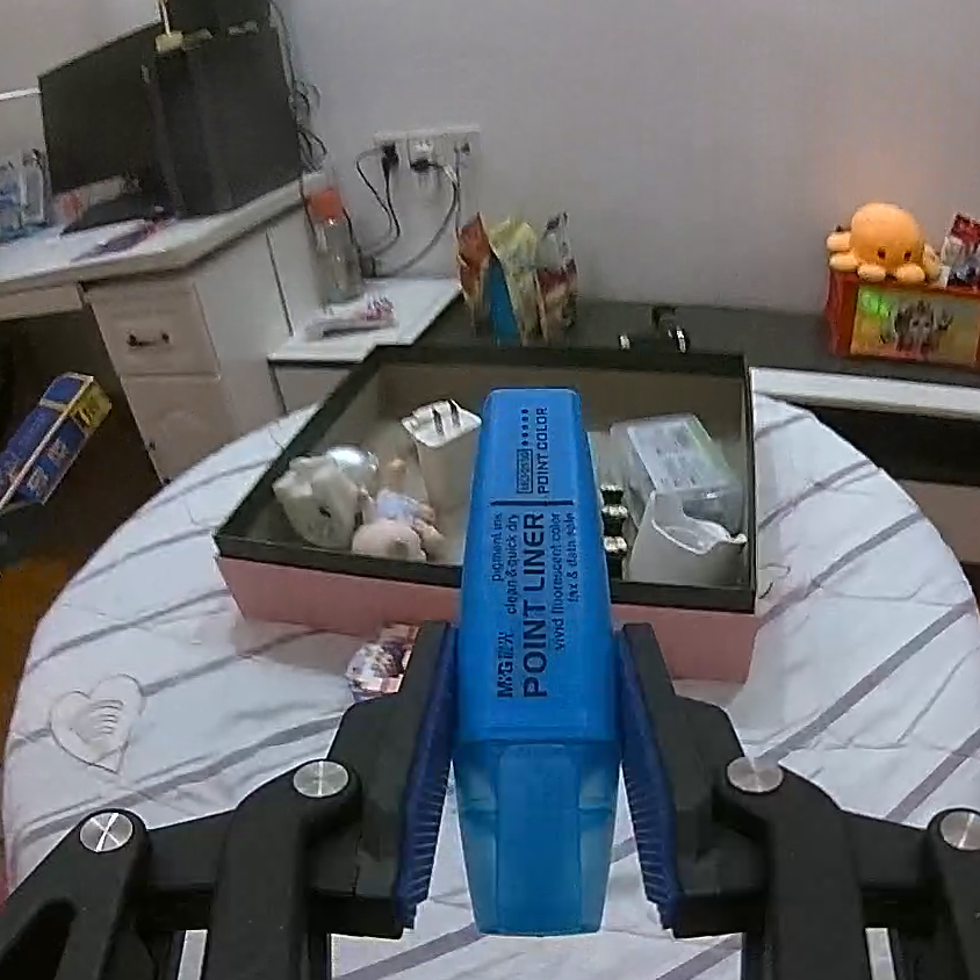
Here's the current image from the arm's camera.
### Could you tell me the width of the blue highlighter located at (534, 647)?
roughly 1.0 inches

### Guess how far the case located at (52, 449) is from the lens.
7.9 inches or so.

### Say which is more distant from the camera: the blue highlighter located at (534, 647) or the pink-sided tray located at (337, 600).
the pink-sided tray

